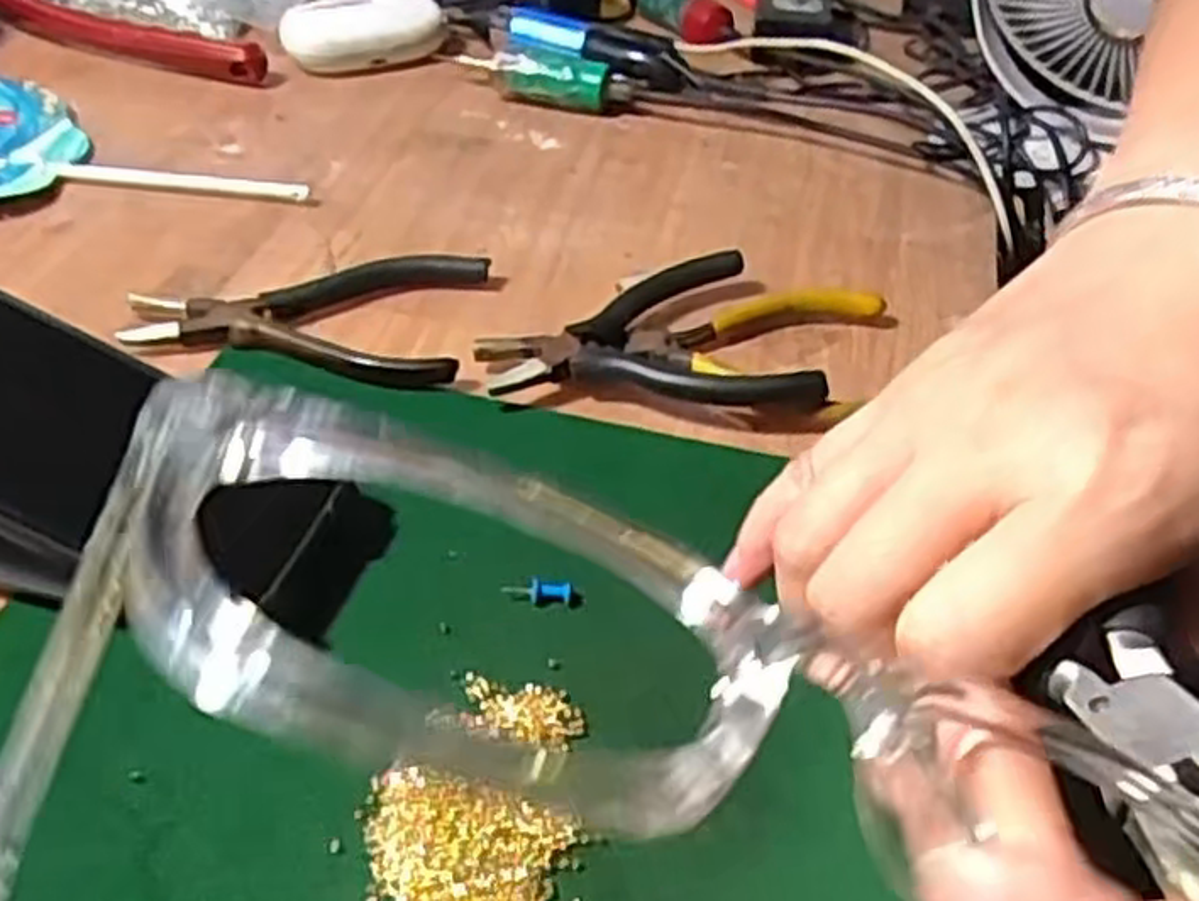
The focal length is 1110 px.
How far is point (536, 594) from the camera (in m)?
0.351
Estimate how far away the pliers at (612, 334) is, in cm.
44.4
